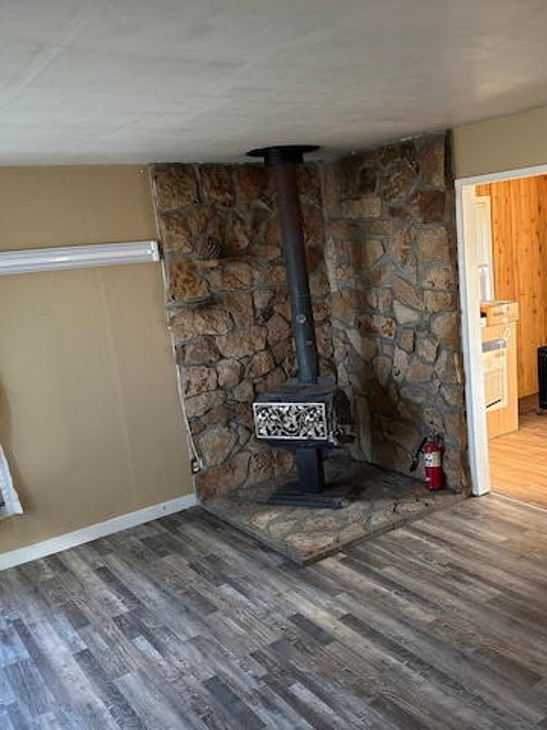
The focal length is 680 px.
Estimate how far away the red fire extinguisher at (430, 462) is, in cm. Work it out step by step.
Edge pixels: (430, 435), (433, 491)
Actual size ≈ 35.6 cm
Size in the image = √((433 - 430)² + (491 - 435)²) = 56 px
Distance from the camera = focal length · actual size / size in the image = 680 · 35.6 / 56 = 432.3 cm
